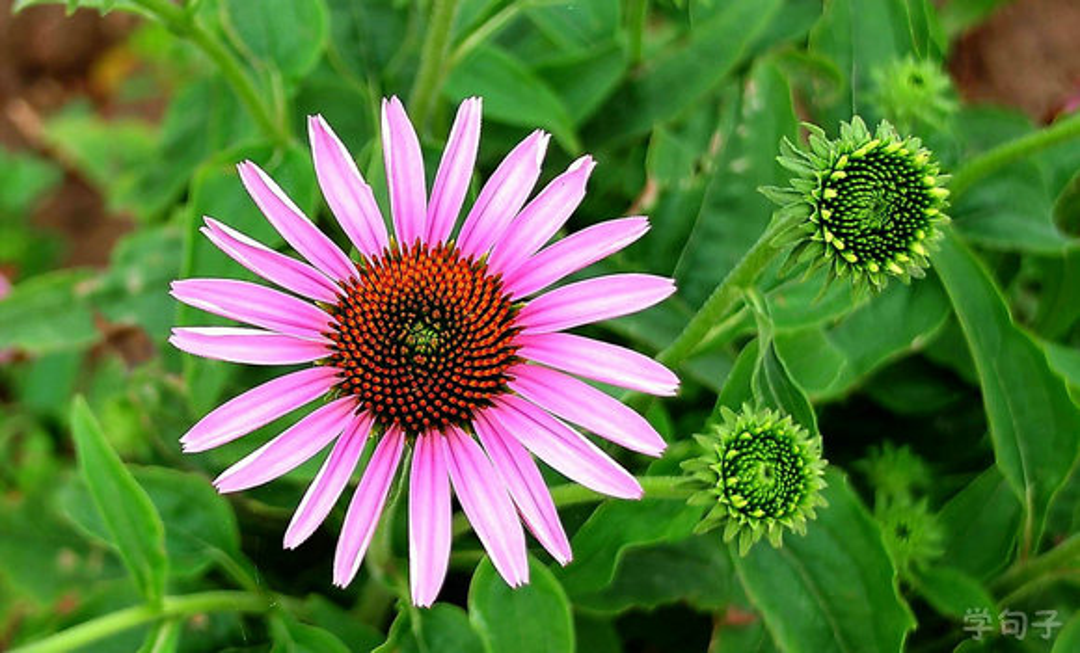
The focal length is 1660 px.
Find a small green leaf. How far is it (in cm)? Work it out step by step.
Pixel: (121, 505)
Opposite edges: (73, 402), (161, 599)
Size in pixels = √((161 − 73)² + (599 − 402)²) = 216 px
Real size ≈ 3.9 cm
Distance = focal length × real size ÷ size in pixels = 1660 × 3.9 ÷ 216 = 30.0 cm
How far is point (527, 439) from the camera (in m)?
0.30
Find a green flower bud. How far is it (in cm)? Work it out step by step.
Pixel: (863, 203)
Opposite edges: (781, 146), (930, 250)
Size in pixels = √((930 − 781)² + (250 − 146)²) = 182 px
Real size ≈ 3.1 cm
Distance = focal length × real size ÷ size in pixels = 1660 × 3.1 ÷ 182 = 28.3 cm
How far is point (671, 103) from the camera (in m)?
0.42
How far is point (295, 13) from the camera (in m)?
0.35
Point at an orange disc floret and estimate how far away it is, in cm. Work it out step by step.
Pixel: (423, 337)
Opposite edges: (362, 406), (486, 266)
Size in pixels = √((486 − 362)² + (406 − 266)²) = 187 px
Real size ≈ 3.4 cm
Distance = focal length × real size ÷ size in pixels = 1660 × 3.4 ÷ 187 = 30.2 cm
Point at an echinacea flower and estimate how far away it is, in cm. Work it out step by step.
Pixel: (429, 348)
Opposite edges: (205, 233), (663, 445)
Size in pixels = √((663 − 205)² + (445 − 233)²) = 505 px
Real size ≈ 9.2 cm
Distance = focal length × real size ÷ size in pixels = 1660 × 9.2 ÷ 505 = 30.2 cm
